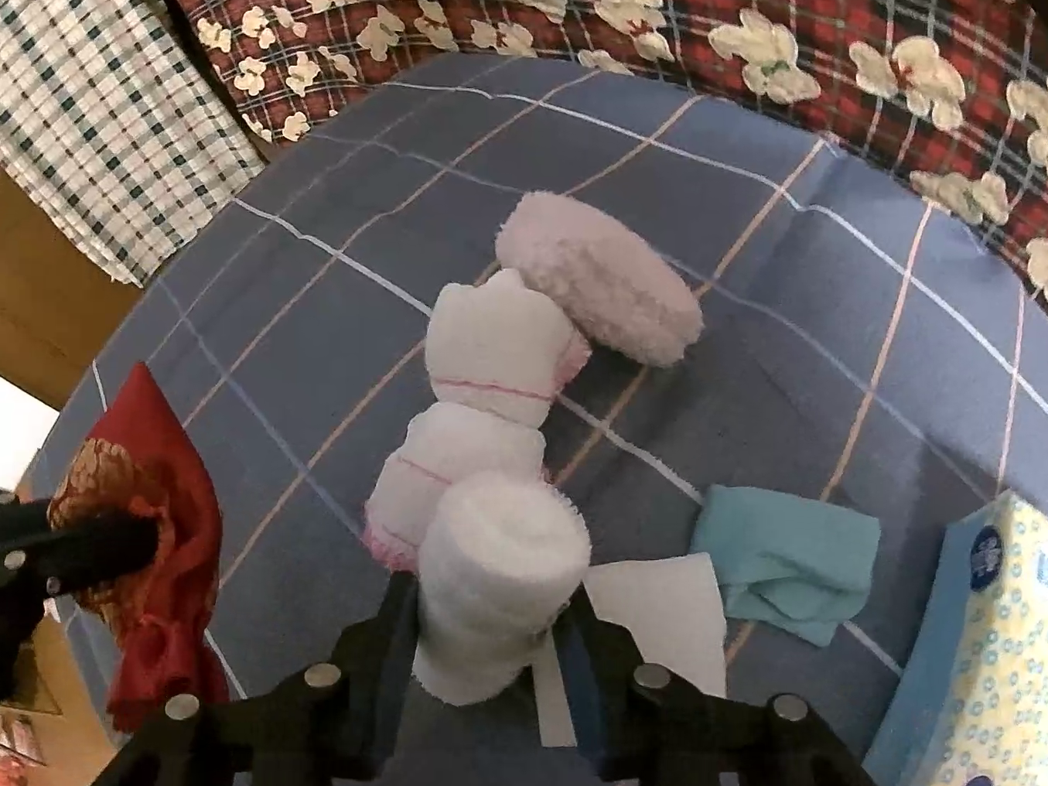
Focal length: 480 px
Distance from the white towel at x=504, y=346 to the teal cloth at x=792, y=563? I need it in cm. -> 11.6
How wide is the white towel at x=504, y=346, for grasping purposes? I need it in cm. -> 4.6
What distance is the teal cloth at x=792, y=563 from the camera at? I need it in cm. -> 12.8
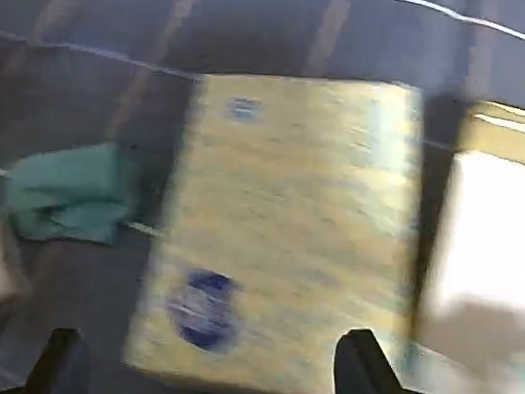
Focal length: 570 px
How wide is the teal cloth at x=81, y=194, for grasping purposes? I need it in cm. -> 4.4
What distance is the teal cloth at x=81, y=194 from the camera at? I need it in cm. -> 27.1
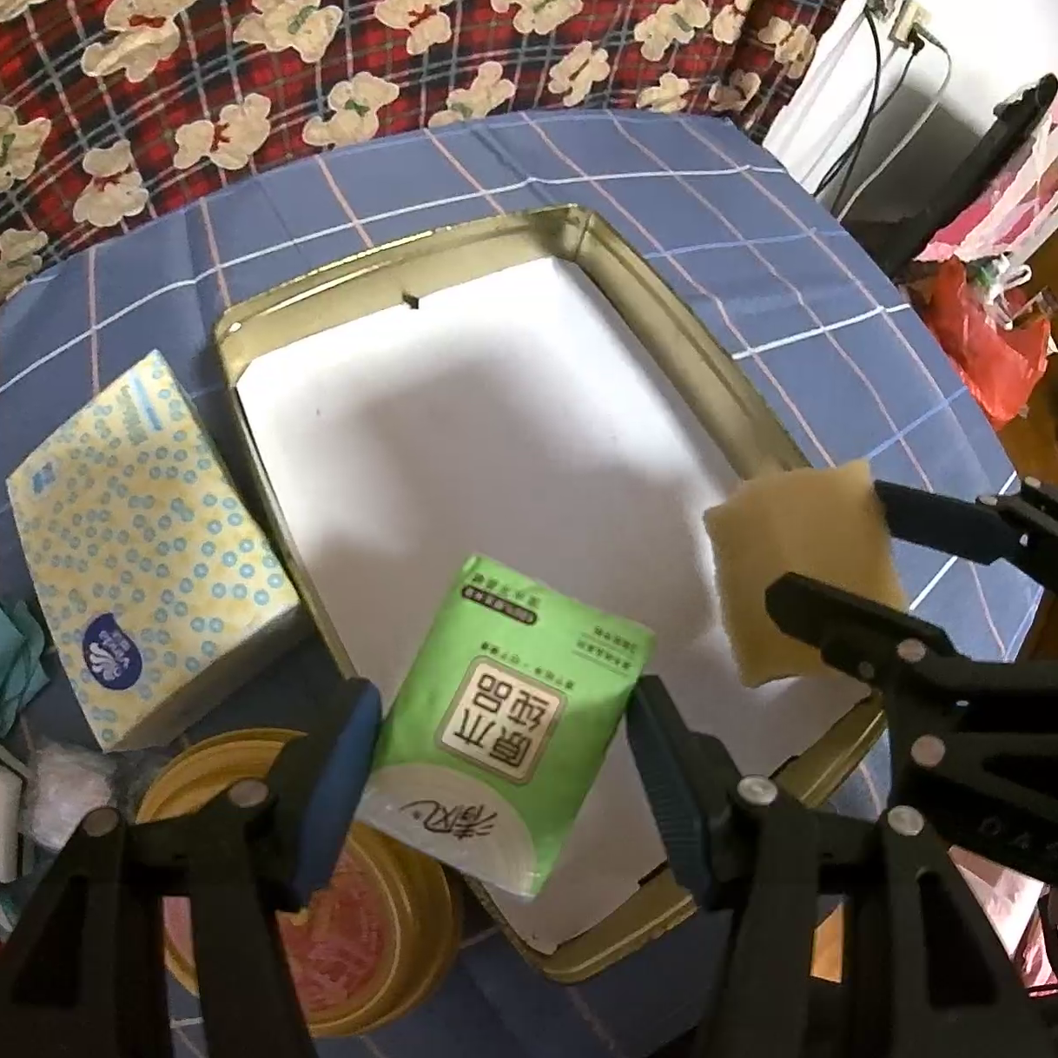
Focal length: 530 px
How wide is the green tissue pack at x=510, y=703, for grasping purposes? I need it in cm. -> 4.6
What distance is the yellow dotted tissue box at x=162, y=589 from the camera at? I need it in cm. -> 14.5
